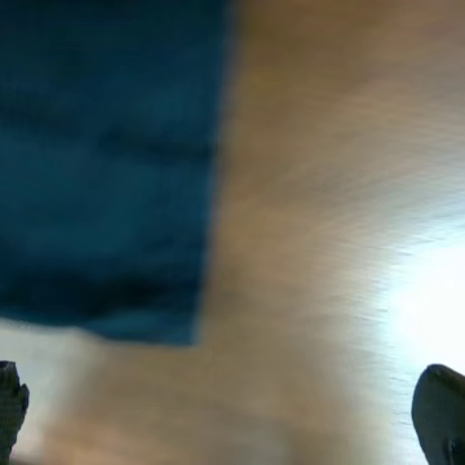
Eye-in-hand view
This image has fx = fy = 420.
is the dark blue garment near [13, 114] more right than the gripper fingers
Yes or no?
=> No
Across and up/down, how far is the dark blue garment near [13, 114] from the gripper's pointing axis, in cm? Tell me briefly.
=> Shift 7.6 centimetres to the left and 4.6 centimetres up.
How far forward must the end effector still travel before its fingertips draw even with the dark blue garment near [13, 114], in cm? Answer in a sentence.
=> Along the tool axis, the dark blue garment near [13, 114] sits beyond the tool tip by 8.6 centimetres.
